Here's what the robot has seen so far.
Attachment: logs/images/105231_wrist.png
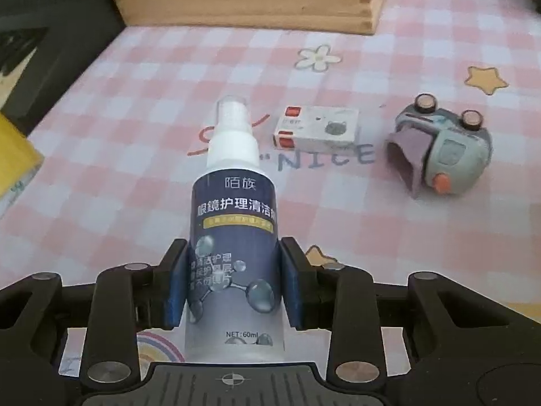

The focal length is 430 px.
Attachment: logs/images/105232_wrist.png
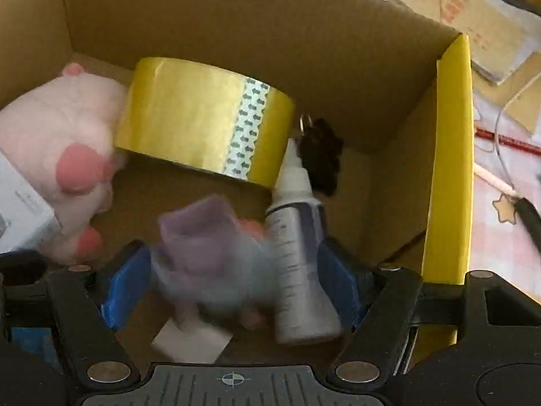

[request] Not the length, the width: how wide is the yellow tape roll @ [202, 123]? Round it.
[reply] 0.04m, roughly.
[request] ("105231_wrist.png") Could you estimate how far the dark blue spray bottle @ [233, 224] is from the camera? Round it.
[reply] It's roughly 0.12m from the lens.
